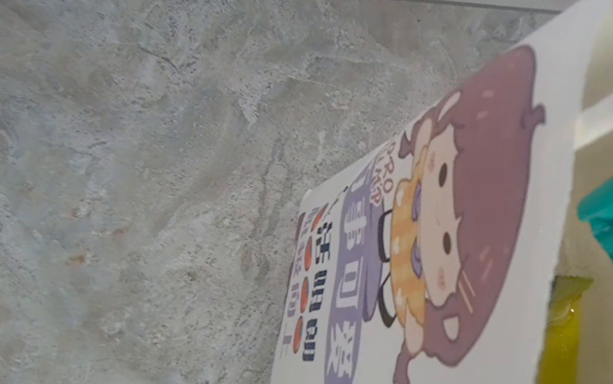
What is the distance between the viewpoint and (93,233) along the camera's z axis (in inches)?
14.90

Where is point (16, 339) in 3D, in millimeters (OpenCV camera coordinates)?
(-155, 80, 357)

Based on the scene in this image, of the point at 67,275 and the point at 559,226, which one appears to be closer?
the point at 559,226

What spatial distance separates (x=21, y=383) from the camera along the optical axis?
0.349 m

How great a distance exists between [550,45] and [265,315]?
29.0cm

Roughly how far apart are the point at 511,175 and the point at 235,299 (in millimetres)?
287

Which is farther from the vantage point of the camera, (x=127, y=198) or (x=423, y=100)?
(x=423, y=100)

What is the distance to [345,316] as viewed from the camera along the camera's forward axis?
18.1cm

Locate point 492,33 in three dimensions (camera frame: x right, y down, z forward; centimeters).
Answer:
(16.0, -13.0, 43.7)

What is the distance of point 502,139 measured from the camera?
103 mm

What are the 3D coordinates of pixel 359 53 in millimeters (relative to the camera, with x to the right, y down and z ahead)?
(45, -102, 427)

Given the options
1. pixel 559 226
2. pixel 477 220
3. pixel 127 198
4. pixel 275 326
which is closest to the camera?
pixel 559 226

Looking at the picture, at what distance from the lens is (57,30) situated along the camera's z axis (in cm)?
42.8

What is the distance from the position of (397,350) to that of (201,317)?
243mm

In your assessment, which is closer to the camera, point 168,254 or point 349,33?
point 168,254

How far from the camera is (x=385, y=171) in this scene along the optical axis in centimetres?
17.3

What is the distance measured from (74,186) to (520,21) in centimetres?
35.9

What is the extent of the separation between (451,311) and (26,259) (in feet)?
1.064

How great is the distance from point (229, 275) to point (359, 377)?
0.721ft

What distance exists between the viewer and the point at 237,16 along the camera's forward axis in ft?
1.429

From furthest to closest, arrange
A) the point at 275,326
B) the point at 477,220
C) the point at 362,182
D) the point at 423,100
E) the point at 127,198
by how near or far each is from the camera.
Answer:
the point at 423,100, the point at 127,198, the point at 275,326, the point at 362,182, the point at 477,220

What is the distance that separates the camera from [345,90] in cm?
41.6

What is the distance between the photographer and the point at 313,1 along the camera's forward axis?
1.451ft
